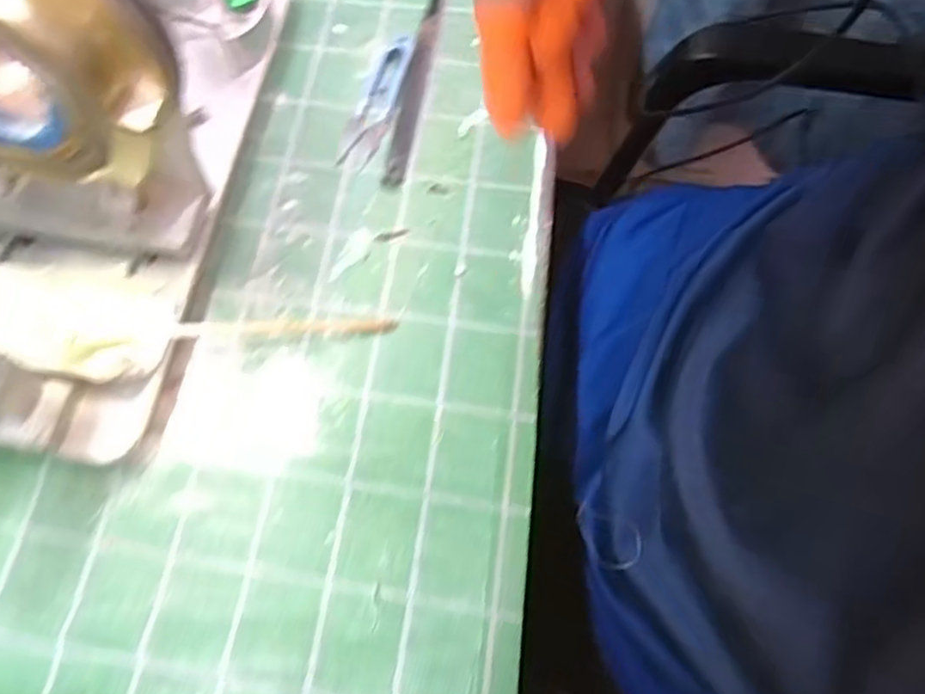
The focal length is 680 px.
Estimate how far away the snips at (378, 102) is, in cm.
42.6
